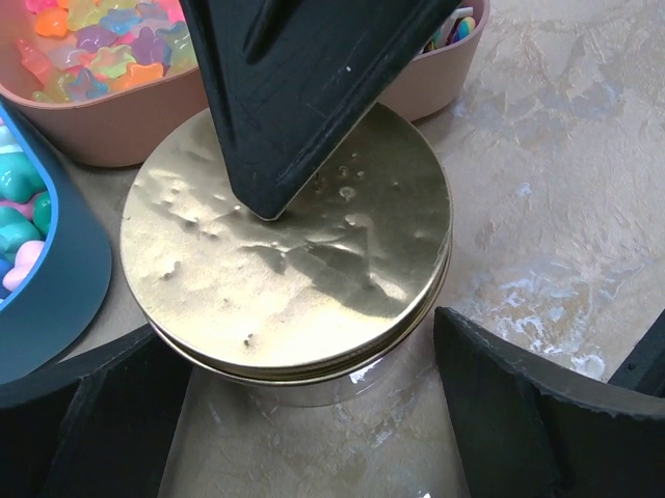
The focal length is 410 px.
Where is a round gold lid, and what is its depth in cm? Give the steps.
Pixel: (287, 296)
Opposite edges: (120, 248), (449, 238)
Span in pixels = sqrt((449 - 120)^2 + (248 - 238)^2) = 329 px
Actual span: about 7.6 cm
Depth = focal length * actual span / span in pixels = 410 * 7.6 / 329 = 9.5 cm
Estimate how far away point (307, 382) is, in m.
0.089
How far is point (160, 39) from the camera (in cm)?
19.4
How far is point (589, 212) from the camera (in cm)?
17.5
